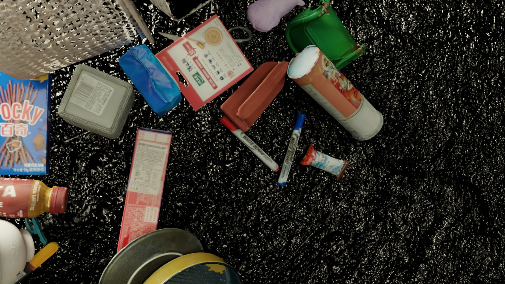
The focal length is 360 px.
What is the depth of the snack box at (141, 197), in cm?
59.4
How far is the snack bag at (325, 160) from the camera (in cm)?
72.0
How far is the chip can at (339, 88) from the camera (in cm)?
66.9
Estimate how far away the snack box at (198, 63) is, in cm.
62.2
